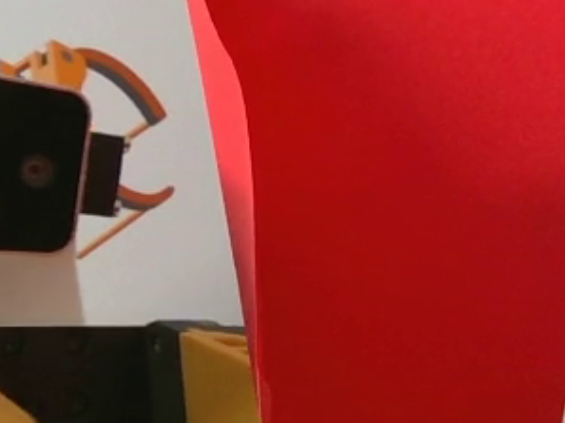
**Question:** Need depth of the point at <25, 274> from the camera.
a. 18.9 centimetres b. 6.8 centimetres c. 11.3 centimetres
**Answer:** a

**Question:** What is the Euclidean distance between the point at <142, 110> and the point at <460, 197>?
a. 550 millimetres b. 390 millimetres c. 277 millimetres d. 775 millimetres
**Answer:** a

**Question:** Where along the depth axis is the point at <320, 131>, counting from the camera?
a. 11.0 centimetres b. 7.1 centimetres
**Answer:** a

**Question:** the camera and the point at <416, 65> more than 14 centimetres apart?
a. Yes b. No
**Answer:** b

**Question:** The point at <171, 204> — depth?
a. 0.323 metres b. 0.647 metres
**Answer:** b

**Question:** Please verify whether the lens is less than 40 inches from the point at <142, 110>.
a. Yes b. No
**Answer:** a

